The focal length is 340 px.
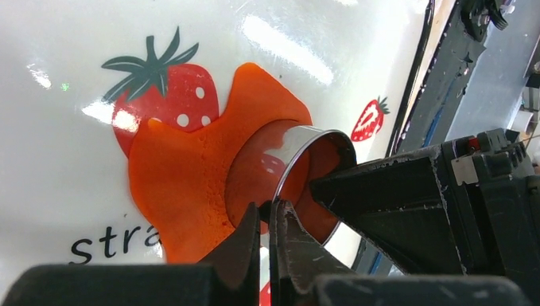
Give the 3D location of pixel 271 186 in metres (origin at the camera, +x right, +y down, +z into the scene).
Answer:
(0.001, 0.014, 0.146)

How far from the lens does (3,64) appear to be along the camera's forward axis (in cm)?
9.0

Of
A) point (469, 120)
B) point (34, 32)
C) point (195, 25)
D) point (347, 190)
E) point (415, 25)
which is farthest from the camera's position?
point (469, 120)

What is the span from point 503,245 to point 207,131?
0.388 ft

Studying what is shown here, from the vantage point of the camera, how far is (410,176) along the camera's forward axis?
154 mm

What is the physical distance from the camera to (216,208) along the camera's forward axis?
0.16 m

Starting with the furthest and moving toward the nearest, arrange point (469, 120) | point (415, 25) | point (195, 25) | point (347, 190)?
point (469, 120) > point (415, 25) > point (347, 190) > point (195, 25)

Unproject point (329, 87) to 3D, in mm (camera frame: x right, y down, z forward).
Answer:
(35, -39, 206)

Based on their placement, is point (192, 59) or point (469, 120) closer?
point (192, 59)

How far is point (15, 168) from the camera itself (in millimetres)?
99

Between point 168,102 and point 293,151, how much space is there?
2.20 inches

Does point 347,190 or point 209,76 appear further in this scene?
point 347,190

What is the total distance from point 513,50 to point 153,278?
0.66 meters

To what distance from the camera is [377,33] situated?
0.23 meters

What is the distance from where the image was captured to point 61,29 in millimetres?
98

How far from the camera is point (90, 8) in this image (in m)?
0.10

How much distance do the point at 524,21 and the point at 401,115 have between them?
385mm

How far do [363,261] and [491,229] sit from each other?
0.24 metres

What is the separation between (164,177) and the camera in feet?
0.45

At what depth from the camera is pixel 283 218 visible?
0.408 feet

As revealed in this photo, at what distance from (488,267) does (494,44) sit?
1.371 ft

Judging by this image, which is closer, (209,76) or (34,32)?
(34,32)

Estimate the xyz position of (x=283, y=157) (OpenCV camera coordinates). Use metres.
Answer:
(0.006, 0.002, 0.151)
